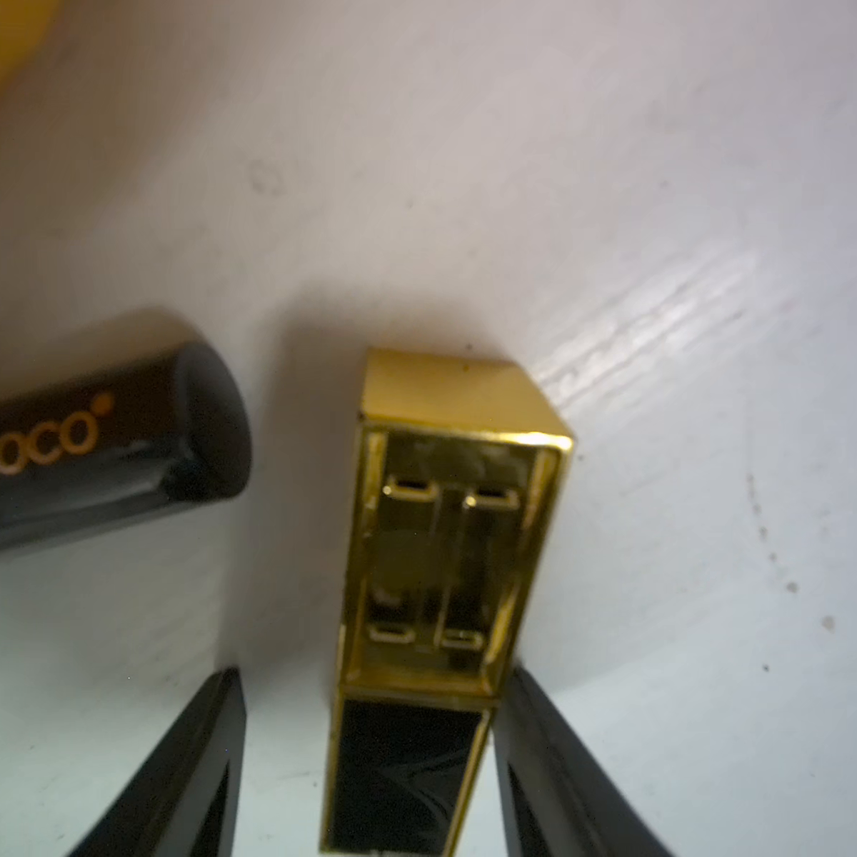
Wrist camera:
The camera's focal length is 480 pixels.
Input: How far left or right, up or down, and forward or back must the fingertips move to reach the lipstick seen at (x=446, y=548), in millimeters? Use signs: + is right and up and forward.
Output: [8, 47, -14]
Input: Left or right: which way must the jaws travel to line up with the black tube?
Output: left
Input: vertical offset, wrist-cam image, gripper line to the black tube
Use millimeters. Count up as positive.
Output: 56
